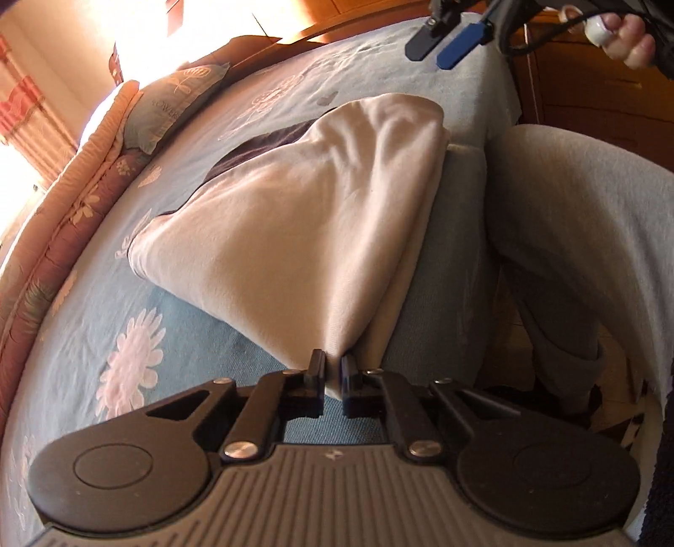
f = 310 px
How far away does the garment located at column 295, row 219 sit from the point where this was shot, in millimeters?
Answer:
205
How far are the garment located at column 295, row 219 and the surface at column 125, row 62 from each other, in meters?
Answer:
1.746
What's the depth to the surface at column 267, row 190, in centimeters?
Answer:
22.1
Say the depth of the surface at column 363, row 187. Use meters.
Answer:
0.197
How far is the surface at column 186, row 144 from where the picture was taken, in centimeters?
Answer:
67.8
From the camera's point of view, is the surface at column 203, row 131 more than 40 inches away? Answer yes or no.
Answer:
No.
